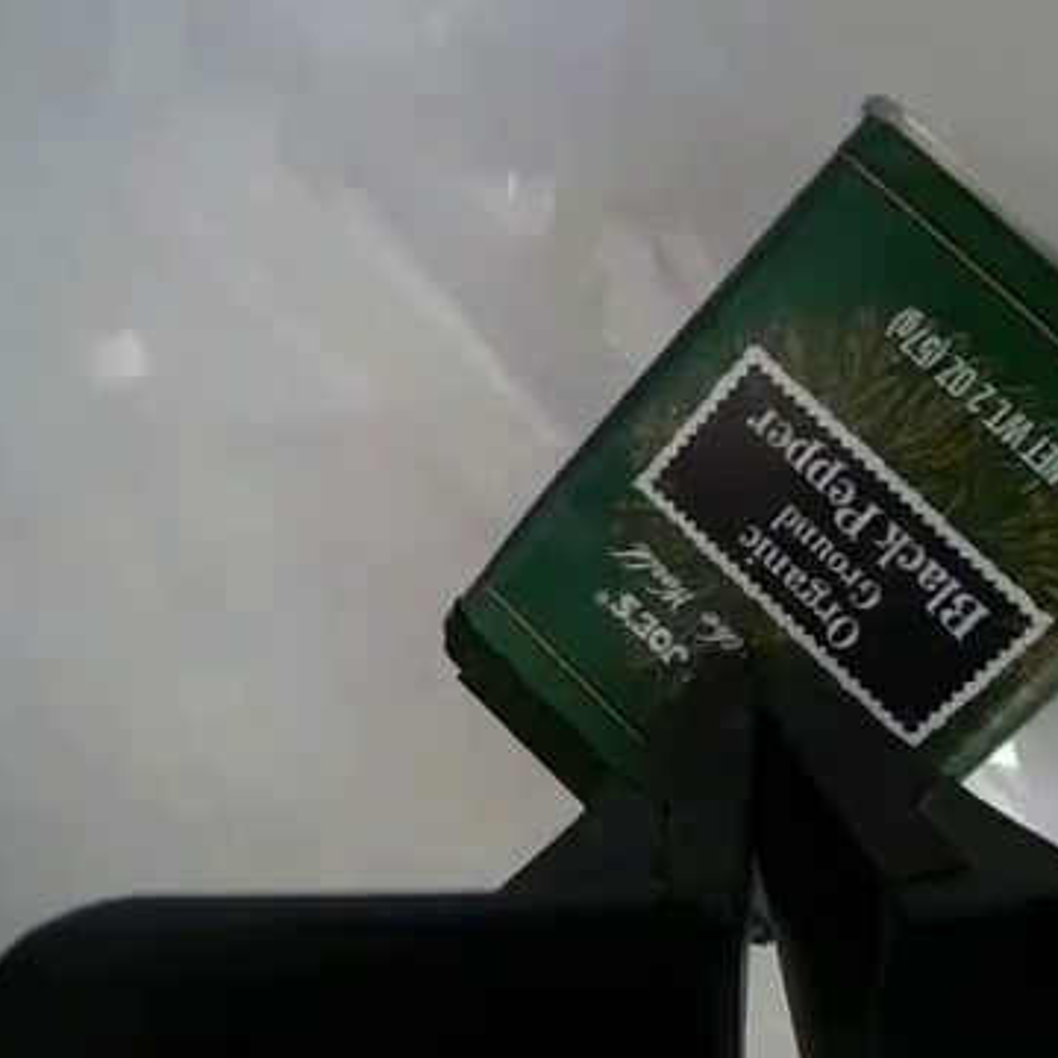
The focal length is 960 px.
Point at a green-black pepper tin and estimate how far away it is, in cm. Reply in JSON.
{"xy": [889, 504], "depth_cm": 10.0}
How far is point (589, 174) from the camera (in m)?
0.127
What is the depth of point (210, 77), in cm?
13.8
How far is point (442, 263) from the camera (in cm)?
13.5
